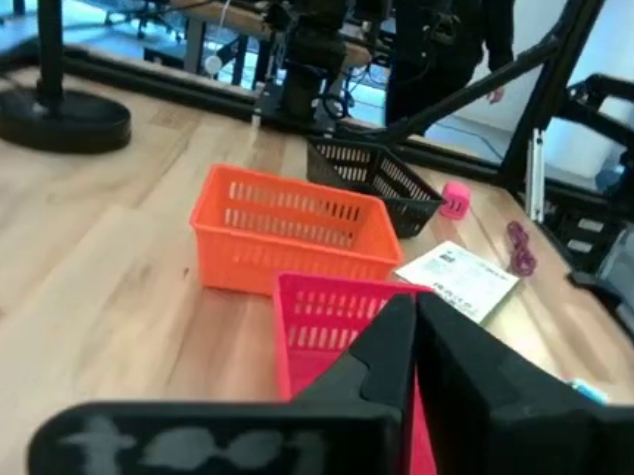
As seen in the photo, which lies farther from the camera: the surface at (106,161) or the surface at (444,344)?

surface at (106,161)

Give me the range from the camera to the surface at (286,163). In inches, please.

24.9

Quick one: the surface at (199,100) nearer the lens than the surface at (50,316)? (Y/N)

N

